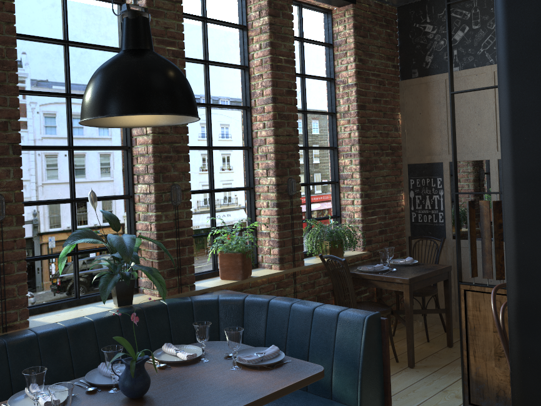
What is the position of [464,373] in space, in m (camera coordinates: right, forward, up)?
(1.27, 3.85, -1.12)

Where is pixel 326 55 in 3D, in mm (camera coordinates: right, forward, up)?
(549, 5492, 1466)

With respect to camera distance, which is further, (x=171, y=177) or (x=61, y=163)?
(x=171, y=177)

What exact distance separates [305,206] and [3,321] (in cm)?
302

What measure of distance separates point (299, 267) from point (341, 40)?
230cm

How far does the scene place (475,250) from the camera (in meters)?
3.78

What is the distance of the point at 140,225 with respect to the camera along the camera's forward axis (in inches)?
147

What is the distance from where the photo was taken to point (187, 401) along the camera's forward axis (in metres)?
2.35

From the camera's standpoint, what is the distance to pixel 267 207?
4.59 metres

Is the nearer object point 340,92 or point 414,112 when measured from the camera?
point 340,92

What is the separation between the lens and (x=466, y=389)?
385cm

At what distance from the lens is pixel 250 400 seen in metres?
2.35

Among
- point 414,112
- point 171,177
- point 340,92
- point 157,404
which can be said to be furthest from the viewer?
point 414,112

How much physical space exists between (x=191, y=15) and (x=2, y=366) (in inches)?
110

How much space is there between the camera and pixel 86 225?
11.6 ft

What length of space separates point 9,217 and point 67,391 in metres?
1.29

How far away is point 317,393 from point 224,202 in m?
1.80

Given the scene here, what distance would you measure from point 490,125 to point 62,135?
391 centimetres

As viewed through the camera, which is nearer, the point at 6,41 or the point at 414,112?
the point at 6,41

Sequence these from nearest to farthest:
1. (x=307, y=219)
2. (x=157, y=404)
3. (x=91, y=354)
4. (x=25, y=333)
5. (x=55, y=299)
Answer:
(x=157, y=404) < (x=25, y=333) < (x=91, y=354) < (x=55, y=299) < (x=307, y=219)

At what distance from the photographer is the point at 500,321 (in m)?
3.18

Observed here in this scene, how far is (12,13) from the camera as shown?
2.88m

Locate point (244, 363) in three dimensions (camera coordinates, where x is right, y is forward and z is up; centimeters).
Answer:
(-13, 274, -79)
